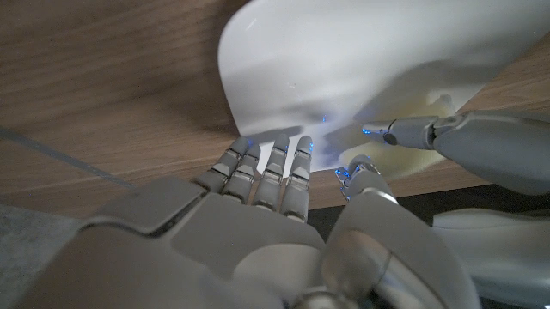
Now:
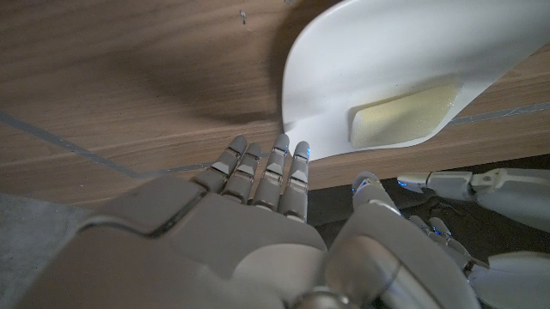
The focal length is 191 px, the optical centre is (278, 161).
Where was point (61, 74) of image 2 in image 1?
[92, 114]
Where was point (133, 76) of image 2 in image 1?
[151, 114]
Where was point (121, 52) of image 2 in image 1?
[142, 96]
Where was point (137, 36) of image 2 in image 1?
[155, 83]
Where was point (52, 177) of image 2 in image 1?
[80, 197]
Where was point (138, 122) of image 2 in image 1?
[155, 150]
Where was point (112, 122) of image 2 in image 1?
[132, 151]
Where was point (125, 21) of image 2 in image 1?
[146, 72]
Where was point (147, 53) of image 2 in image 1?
[163, 95]
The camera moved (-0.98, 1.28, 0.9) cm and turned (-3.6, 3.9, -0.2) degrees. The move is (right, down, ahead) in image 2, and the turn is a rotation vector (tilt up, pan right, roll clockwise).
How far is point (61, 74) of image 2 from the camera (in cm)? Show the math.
Match in image 1: (92, 114)
Lens distortion: small, but non-square pixels can throw off triangulation
Depth by eye ≈ 14.9 cm
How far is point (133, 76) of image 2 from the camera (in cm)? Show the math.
Match in image 1: (151, 114)
Lens distortion: small, but non-square pixels can throw off triangulation
Depth by eye ≈ 15.8 cm
